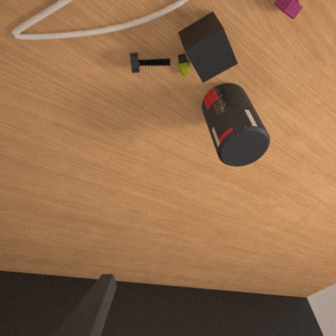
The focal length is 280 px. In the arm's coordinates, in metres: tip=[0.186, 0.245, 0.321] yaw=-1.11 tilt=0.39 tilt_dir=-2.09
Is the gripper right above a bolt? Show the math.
Bolt: at (146, 62)
Going straight down, the gripper lands at: (155, 4)
Offset right in the image ≈ -0.022 m
Offset up in the image ≈ -0.060 m
Image right, in the arm's axes = (cos(yaw), sin(yaw)) = (cos(-1.11), sin(-1.11)) = (0.445, -0.896)
Image up, in the arm's axes = (-sin(yaw), cos(yaw)) = (0.896, 0.445)
Move = offset right × image right + offset up × image up = -0.022 × (0.445, -0.896) + (-0.060) × (0.896, 0.445) = (-0.064, -0.007) m
New position = tip + move = (0.186, 0.245) + (-0.064, -0.007) = (0.122, 0.238) m
Distance to move = √((-0.064)² + (-0.007)²) = 0.064 m
Lined up (within 0.02 m)? 0.064 ≥ 0.02, so no
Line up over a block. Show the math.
Block: at (208, 47)
Going straight down, the gripper lands at: (155, 4)
Offset right in the image ≈ 0.050 m
Offset up in the image ≈ -0.034 m
Image right, in the arm's axes = (cos(yaw), sin(yaw)) = (cos(-1.11), sin(-1.11)) = (0.445, -0.896)
Image up, in the arm's axes = (-sin(yaw), cos(yaw)) = (0.896, 0.445)
Move = offset right × image right + offset up × image up = 0.050 × (0.445, -0.896) + (-0.034) × (0.896, 0.445) = (-0.008, -0.060) m
New position = tip + move = (0.186, 0.245) + (-0.008, -0.060) = (0.178, 0.185) m
Distance to move = √((-0.008)² + (-0.060)²) = 0.061 m
Lined up already (within 0.02 m)? 0.061 ≥ 0.02, so no
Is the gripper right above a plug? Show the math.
Plug: at (183, 64)
Going straight down, the gripper lands at: (155, 4)
Offset right in the image ≈ 0.025 m
Offset up in the image ≈ -0.073 m
Image right, in the arm's axes = (cos(yaw), sin(yaw)) = (cos(-1.11), sin(-1.11)) = (0.445, -0.896)
Image up, in the arm's axes = (-sin(yaw), cos(yaw)) = (0.896, 0.445)
Move = offset right × image right + offset up × image up = 0.025 × (0.445, -0.896) + (-0.073) × (0.896, 0.445) = (-0.054, -0.055) m
New position = tip + move = (0.186, 0.245) + (-0.054, -0.055) = (0.132, 0.190) m
Distance to move = √((-0.054)² + (-0.055)²) = 0.077 m
Lined up (within 0.02 m)? 0.077 ≥ 0.02, so no
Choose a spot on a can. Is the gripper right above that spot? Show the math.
Can: at (235, 125)
Going straight down, the gripper lands at: (155, 4)
Offset right in the image ≈ 0.072 m
Offset up in the image ≈ -0.115 m
Image right, in the arm's axes = (cos(yaw), sin(yaw)) = (cos(-1.11), sin(-1.11)) = (0.445, -0.896)
Image up, in the arm's axes = (-sin(yaw), cos(yaw)) = (0.896, 0.445)
Move = offset right × image right + offset up × image up = 0.072 × (0.445, -0.896) + (-0.115) × (0.896, 0.445) = (-0.071, -0.116) m
New position = tip + move = (0.186, 0.245) + (-0.071, -0.116) = (0.115, 0.129) m
Distance to move = √((-0.071)² + (-0.116)²) = 0.136 m
Lined up (within 0.02 m)? 0.136 ≥ 0.02, so no
